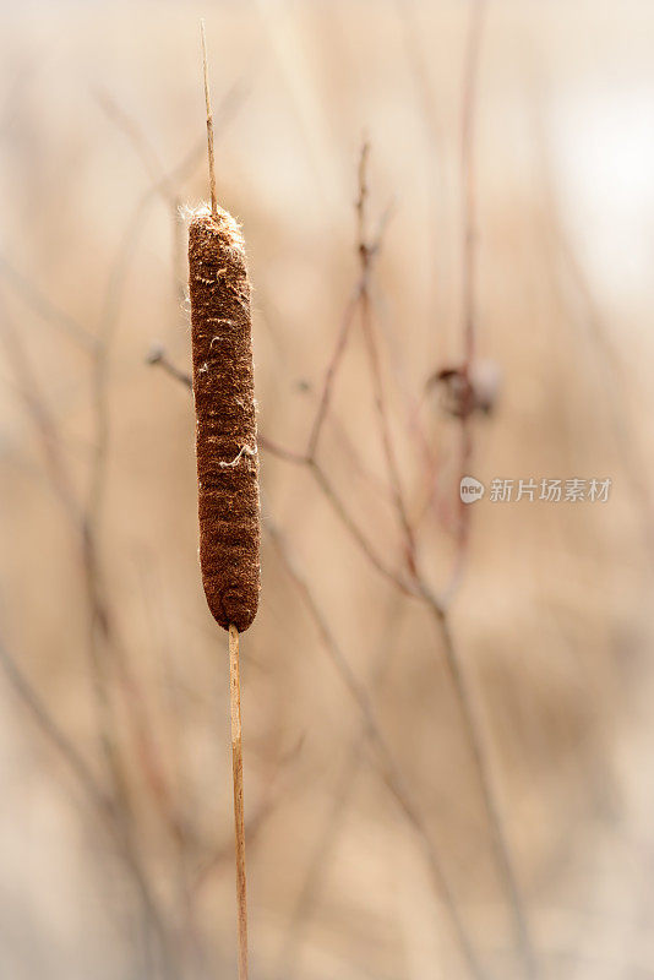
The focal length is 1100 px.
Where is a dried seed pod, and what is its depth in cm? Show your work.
Pixel: (225, 418)
Edges: (218, 208), (240, 631)
Span in the image = √((240 - 218)² + (631 - 208)²) = 424 px
Physical span ≈ 16.0 cm
Distance = focal length · physical span / span in the image = 1100 · 16.0 / 424 = 41.5 cm
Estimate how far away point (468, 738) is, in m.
0.519
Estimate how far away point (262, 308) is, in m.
0.517
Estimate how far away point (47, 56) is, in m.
0.514
